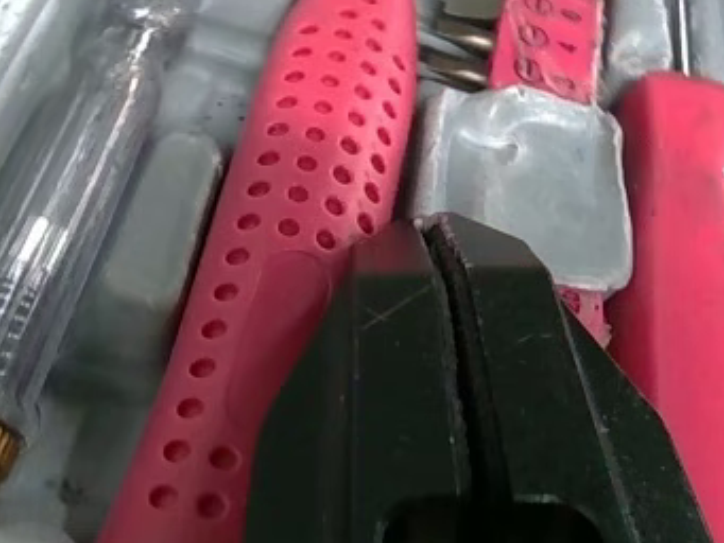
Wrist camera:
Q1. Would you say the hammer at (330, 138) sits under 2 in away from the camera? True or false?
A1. False

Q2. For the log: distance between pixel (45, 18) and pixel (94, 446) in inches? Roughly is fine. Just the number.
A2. 2

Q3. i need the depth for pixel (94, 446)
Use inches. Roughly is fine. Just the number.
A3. 4

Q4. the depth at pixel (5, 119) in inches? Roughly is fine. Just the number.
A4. 4

